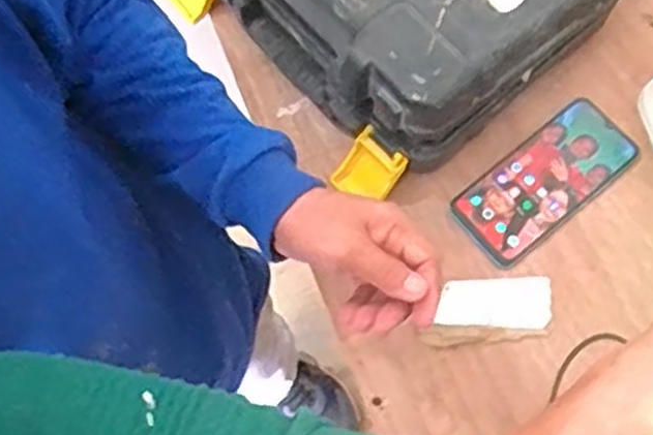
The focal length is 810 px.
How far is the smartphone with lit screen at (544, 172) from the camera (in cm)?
69.7
